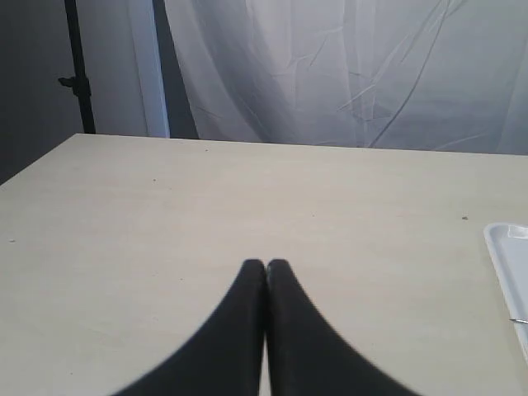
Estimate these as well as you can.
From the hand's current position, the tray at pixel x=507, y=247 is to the right.
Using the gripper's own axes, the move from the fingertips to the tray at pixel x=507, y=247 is 0.265 m to the right, 0.155 m down and 0.292 m forward.
